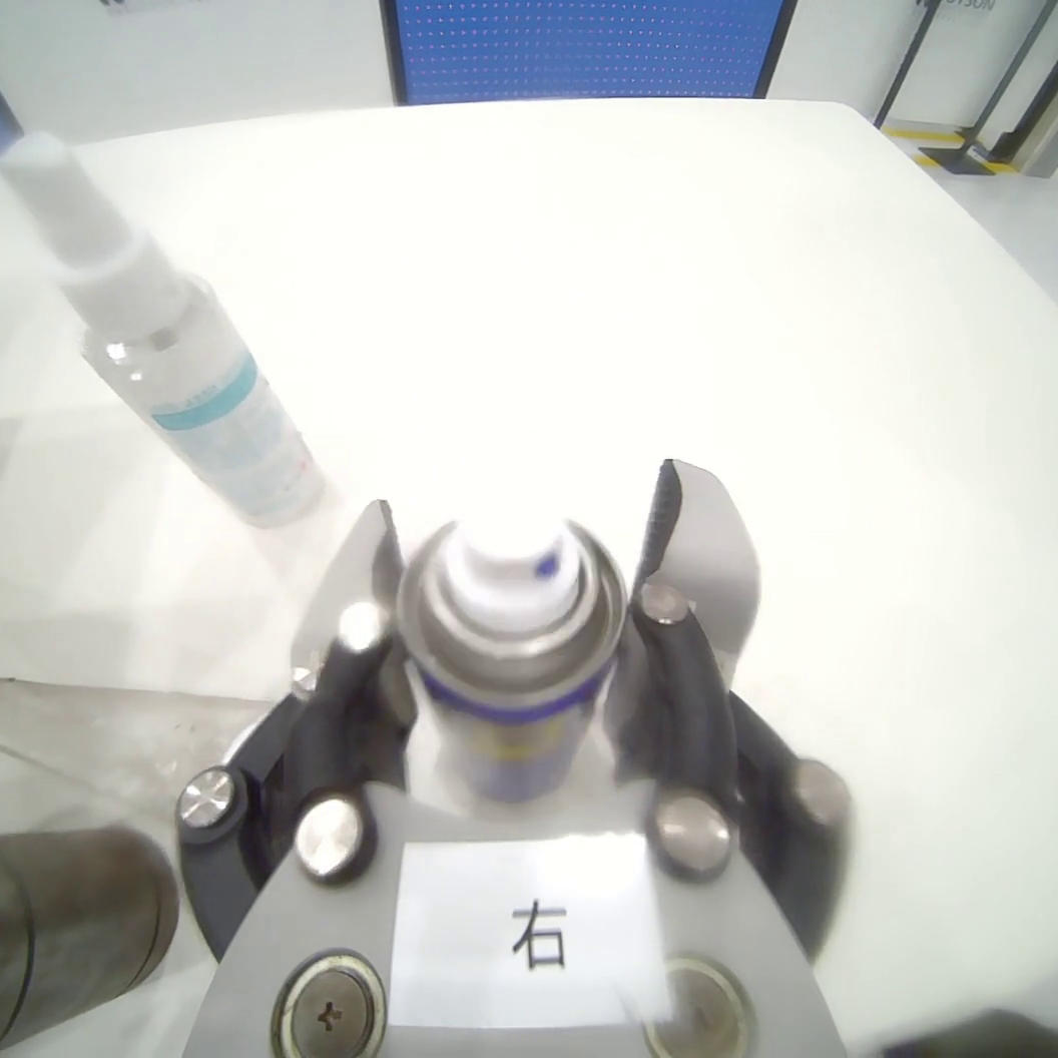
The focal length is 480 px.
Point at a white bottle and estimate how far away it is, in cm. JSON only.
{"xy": [164, 347], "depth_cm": 12.6}
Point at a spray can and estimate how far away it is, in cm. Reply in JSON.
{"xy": [512, 615], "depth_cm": 8.0}
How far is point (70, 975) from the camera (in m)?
0.10
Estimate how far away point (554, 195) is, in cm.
32.8
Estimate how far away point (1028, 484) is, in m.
0.23
